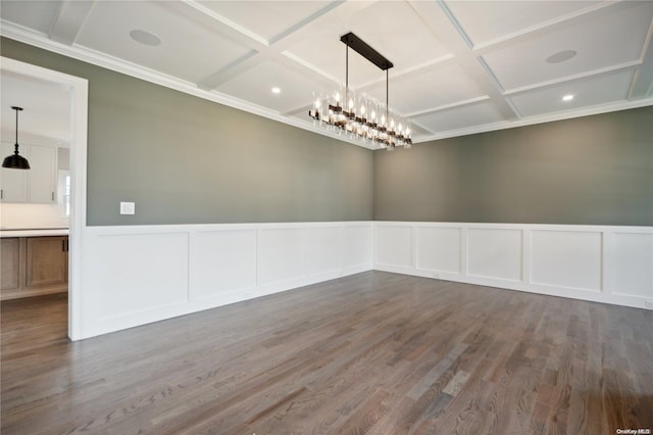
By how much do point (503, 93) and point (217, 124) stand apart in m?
3.85

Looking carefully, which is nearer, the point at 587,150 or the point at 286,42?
the point at 286,42

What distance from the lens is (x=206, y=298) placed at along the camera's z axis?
13.0 ft

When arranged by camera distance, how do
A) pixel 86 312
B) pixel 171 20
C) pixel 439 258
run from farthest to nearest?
1. pixel 439 258
2. pixel 86 312
3. pixel 171 20

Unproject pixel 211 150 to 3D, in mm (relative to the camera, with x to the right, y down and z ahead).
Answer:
(-1568, -913, 4066)

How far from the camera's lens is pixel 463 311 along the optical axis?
392cm

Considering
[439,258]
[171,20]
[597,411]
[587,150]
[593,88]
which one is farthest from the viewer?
[439,258]

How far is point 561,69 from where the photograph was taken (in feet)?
10.9

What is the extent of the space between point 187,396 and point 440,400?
5.75 ft

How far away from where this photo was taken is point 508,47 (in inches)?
113

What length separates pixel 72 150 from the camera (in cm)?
300

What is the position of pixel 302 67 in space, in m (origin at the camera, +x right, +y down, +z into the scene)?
(-0.27, -1.65, 3.29)

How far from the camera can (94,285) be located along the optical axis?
122 inches

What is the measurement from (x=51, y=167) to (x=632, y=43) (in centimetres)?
909

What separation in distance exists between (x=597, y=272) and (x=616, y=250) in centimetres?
39

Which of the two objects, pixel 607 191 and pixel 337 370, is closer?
pixel 337 370

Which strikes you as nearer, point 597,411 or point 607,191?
point 597,411

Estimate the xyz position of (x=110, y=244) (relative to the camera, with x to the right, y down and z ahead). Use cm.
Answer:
(-234, 29, 322)

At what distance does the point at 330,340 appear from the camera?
3010 millimetres

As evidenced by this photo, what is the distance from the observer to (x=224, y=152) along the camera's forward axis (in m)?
4.21

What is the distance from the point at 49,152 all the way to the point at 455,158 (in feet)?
26.6

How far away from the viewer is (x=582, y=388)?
7.20 ft

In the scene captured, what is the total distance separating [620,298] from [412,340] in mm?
3561
